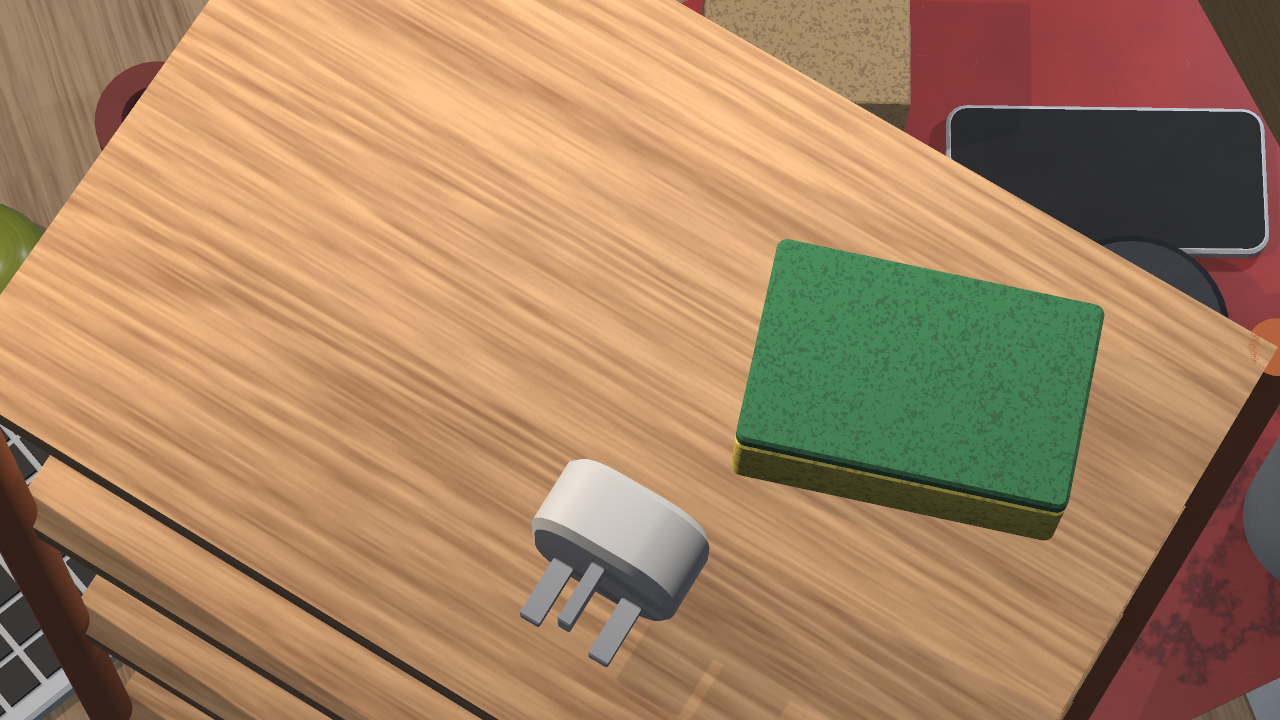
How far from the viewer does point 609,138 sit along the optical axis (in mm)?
1115

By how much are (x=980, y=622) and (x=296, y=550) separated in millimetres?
193

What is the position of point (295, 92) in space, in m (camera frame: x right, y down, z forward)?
(-0.100, -0.078, 1.118)

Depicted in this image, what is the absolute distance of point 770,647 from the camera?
42.12 inches

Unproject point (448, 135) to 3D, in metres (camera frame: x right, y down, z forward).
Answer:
(-0.056, -0.065, 1.115)

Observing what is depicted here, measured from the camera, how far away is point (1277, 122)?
101.47 inches

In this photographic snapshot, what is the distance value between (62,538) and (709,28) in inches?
10.78

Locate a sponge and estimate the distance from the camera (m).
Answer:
(918, 390), 1.056 m

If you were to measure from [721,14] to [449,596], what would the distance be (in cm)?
64.8

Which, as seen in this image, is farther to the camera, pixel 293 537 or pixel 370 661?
pixel 370 661

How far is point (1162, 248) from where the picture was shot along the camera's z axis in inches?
66.65

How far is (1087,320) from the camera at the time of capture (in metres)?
1.063

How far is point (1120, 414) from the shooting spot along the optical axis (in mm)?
1093

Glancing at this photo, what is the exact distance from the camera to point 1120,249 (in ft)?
5.552

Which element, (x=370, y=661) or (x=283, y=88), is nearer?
(x=283, y=88)

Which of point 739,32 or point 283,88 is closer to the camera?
point 283,88

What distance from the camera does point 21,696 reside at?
1.641 meters

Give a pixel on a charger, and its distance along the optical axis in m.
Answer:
(613, 552), 1.032 m

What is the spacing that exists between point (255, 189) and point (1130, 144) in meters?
0.713
